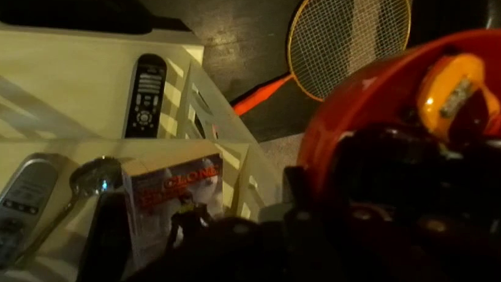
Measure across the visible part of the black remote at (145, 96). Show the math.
Physical size ≈ 5.4 cm
Opposite edges: (131, 94), (162, 99)
Size in pixels = √((162 − 131)² + (99 − 94)²) = 31 px
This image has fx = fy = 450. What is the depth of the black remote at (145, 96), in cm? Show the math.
Depth = focal length × physical size / size in pixels = 450 × 5.4 / 31 = 78.4 cm
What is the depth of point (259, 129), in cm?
106.0
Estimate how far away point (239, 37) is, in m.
0.929
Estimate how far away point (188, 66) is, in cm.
82.7
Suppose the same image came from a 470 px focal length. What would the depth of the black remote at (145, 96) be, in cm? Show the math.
Depth = focal length × physical size / size in pixels = 470 × 5.4 / 31 = 81.9 cm
